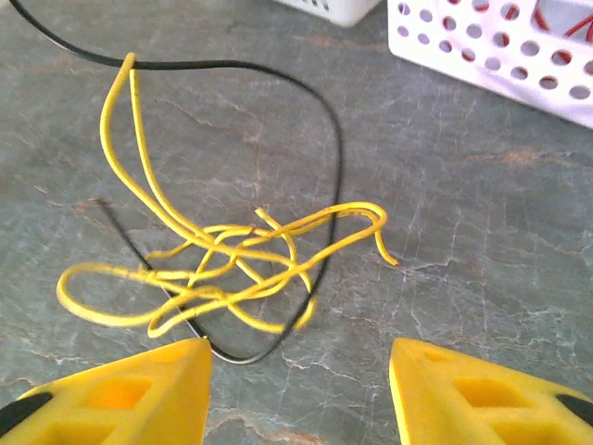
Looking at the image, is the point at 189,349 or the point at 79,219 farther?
the point at 79,219

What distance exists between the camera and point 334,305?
176 millimetres

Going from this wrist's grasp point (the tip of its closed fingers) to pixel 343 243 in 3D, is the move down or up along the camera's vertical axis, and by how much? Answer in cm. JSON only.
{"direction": "up", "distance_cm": 2.3}

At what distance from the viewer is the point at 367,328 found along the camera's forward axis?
16.8cm

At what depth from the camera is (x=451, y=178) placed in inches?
7.76

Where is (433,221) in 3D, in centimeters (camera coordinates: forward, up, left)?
(18.7, -0.1, -6.9)

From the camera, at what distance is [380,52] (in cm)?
25.5

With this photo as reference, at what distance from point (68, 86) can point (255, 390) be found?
29.9 cm

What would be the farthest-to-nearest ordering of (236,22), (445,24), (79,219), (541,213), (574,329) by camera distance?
(236,22) → (79,219) → (445,24) → (541,213) → (574,329)

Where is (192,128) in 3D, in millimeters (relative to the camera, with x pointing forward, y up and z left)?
(254, 64, 76)

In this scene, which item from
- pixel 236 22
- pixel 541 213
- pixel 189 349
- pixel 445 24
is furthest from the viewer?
pixel 236 22

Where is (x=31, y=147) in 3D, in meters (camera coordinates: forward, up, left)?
(0.278, 0.055, 0.208)

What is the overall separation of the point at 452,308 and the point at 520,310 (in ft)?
0.093

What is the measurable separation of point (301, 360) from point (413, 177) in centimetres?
11.4

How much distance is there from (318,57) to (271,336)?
200 millimetres

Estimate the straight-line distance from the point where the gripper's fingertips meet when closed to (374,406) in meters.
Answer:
0.080

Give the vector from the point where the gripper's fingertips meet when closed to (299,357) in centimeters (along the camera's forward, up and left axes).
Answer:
(7.4, -2.9, 0.1)

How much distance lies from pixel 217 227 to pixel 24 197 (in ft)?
0.506

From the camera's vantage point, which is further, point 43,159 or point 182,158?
point 43,159

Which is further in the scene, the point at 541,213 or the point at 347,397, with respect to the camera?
the point at 541,213

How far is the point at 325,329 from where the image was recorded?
171 millimetres

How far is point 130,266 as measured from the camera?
20.9 cm

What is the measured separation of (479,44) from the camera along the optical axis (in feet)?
0.640

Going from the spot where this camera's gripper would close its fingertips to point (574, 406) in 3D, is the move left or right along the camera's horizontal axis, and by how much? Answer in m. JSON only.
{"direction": "right", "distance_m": 0.045}

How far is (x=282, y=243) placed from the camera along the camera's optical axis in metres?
0.197

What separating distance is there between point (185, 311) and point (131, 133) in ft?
0.488

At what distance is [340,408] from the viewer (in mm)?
154
